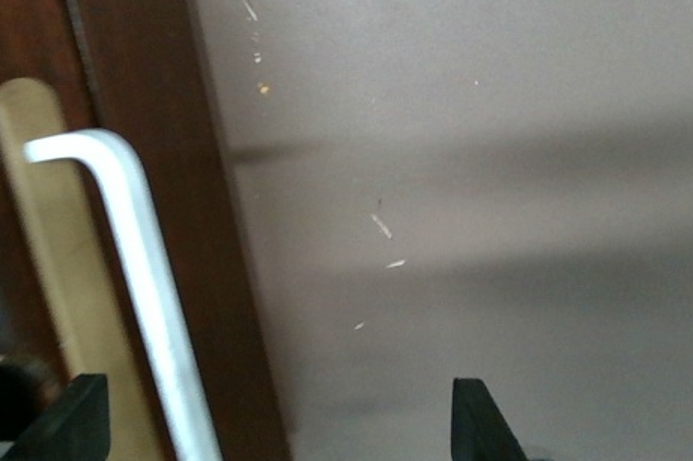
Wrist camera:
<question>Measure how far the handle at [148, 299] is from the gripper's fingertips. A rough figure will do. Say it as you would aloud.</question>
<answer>six centimetres</answer>
